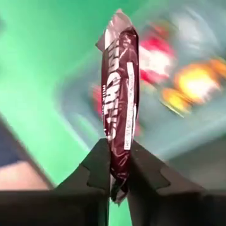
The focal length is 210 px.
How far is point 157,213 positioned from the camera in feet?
0.203

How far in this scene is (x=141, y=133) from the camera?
8.88 inches

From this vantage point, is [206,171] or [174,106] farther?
[206,171]

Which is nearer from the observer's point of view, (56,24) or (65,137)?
(56,24)

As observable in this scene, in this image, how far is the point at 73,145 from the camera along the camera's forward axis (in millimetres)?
272

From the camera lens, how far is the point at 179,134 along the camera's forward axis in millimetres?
214

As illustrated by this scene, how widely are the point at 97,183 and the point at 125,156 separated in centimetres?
2.4

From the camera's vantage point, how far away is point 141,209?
0.249 feet

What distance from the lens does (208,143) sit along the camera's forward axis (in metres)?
0.224

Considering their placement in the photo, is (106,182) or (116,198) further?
(116,198)

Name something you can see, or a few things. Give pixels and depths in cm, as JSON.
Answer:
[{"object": "dark brown candy bar", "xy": [122, 94], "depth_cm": 8.4}]

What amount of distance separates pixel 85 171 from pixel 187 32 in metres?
0.170

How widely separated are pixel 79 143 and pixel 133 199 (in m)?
0.191

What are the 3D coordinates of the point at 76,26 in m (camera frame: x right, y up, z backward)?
(-0.038, 0.089, -0.210)

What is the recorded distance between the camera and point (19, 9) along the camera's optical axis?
0.213 meters

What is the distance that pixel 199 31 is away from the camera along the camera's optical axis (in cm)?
18.7

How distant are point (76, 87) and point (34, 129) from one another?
109mm

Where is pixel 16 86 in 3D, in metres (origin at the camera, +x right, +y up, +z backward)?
(-0.123, 0.034, -0.252)
